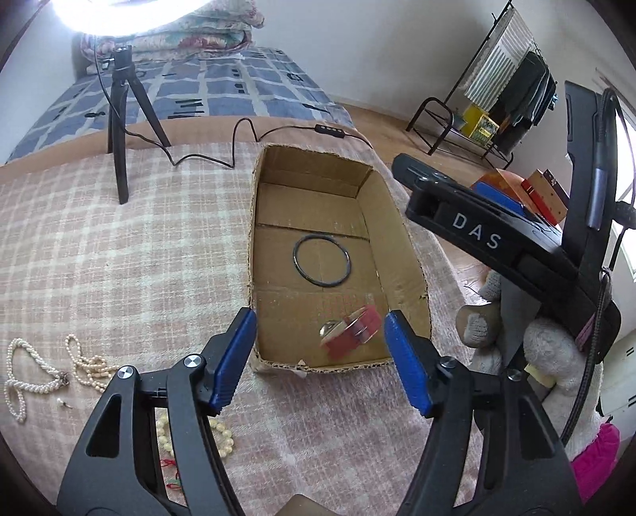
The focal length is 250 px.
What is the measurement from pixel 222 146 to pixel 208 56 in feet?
2.397

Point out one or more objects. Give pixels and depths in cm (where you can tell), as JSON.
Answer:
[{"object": "cream bead strand", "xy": [90, 365]}, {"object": "white pearl necklace", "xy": [16, 381]}, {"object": "open cardboard box", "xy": [398, 224], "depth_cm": 29.0}, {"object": "plush toy", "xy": [553, 349]}, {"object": "black tripod", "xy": [119, 119]}, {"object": "bead bracelet", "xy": [223, 433]}]

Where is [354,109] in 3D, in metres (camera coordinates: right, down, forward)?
(0.262, -1.034, 1.576)

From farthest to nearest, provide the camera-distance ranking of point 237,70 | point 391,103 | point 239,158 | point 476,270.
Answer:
point 391,103 > point 476,270 > point 237,70 > point 239,158

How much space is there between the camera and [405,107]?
1.743 meters

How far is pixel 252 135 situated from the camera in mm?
397

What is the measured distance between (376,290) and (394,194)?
8.32 inches

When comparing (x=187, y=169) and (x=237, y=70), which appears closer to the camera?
(x=187, y=169)

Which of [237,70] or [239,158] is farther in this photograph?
[237,70]

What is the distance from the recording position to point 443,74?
1.469 m

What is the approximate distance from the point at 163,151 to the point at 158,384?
1.213 ft

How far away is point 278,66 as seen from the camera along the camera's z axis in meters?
0.816

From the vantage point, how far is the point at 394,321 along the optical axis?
0.105 m

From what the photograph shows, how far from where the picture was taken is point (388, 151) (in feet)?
4.355

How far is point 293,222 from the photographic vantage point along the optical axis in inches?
12.03

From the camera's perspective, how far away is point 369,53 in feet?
4.102

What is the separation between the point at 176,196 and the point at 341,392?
300mm

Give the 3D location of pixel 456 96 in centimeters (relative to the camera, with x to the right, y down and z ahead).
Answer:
(114.5, -128.3, 149.7)
